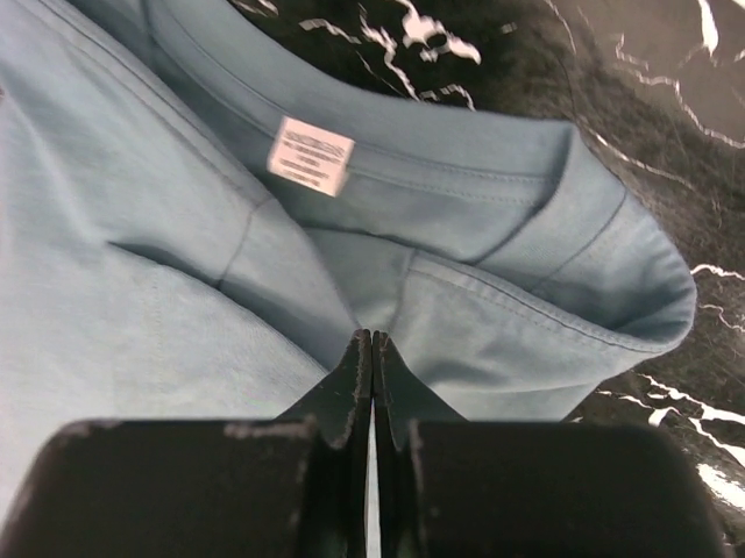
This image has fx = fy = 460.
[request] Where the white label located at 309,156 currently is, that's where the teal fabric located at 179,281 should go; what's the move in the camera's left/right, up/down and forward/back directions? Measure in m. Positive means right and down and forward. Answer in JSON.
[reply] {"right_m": 0.058, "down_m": -0.043, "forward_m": -0.033}
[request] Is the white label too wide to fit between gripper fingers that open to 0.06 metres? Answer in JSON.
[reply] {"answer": false}
